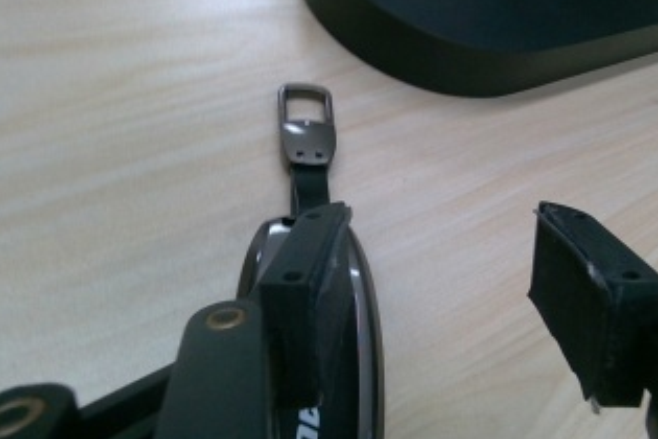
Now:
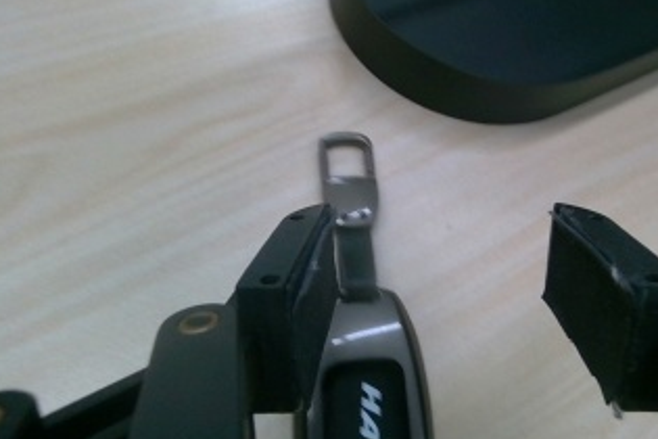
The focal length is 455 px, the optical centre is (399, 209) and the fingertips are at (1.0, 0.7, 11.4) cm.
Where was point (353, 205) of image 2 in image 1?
[310, 147]
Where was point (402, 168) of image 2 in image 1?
[360, 123]
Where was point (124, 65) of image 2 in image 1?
[79, 3]
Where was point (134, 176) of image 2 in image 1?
[79, 103]
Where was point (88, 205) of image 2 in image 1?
[23, 125]
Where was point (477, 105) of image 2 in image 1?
[435, 71]
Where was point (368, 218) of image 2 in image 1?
[324, 159]
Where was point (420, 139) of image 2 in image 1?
[379, 100]
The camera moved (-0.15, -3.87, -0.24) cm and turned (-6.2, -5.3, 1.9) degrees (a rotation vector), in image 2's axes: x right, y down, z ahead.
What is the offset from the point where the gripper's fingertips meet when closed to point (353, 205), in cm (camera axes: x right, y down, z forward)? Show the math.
Same point in image 1: (310, 147)
Lens distortion: small
Corrected for the turn = (310, 147) rotated by (6.2, 5.3, -1.9) degrees = (349, 99)
Disparity in y = 99 - 205 = -106 px
Pixels from centre = 99 - 209 = -110 px
Depth = (focal length * move down - pixels from centre * move ahead) / disparity = (455 * (-3.87) - (-110) * (-0.24)) / (-106) = (-1760.85 - 26.4) / (-106) = -1787.25 / (-106) = 16.9 cm
Right of the camera = (x - centre x) * depth / focal length = (353 - 399) * 16.9 / 455 = -1.7 cm
Down from the camera = (y - centre y) * depth / focal length = (205 - 209) * 16.9 / 455 = -0.1 cm
From the fingertips = (right, down, depth) - fingertips = (-1.7, -0.1, 16.9) - (1.0, 0.7, 11.4) = (-2.7, -0.8, 5.5) cm
Would closing now pinch that exact spot? no
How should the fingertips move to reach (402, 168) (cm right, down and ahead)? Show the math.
Same point in image 1: (360, 123)
Lens distortion: small
Corrected for the turn = (360, 123) rotated by (6.2, 5.3, -1.9) degrees = (398, 72)
Disparity in y = 72 - 168 = -96 px
Pixels from centre = 72 - 209 = -137 px
Depth = (focal length * move down - pixels from centre * move ahead) / disparity = (455 * (-3.87) - (-137) * (-0.24)) / (-96) = (-1760.85 - 32.88) / (-96) = -1793.73 / (-96) = 18.7 cm
Right of the camera = (x - centre x) * depth / focal length = (402 - 399) * 18.7 / 455 = 0.1 cm
Down from the camera = (y - centre y) * depth / focal length = (168 - 209) * 18.7 / 455 = -1.7 cm
From the fingertips = (right, down, depth) - fingertips = (0.1, -1.7, 18.7) - (1.0, 0.7, 11.4) = (-0.9, -2.4, 7.3) cm
Would closing now pinch that exact spot? no
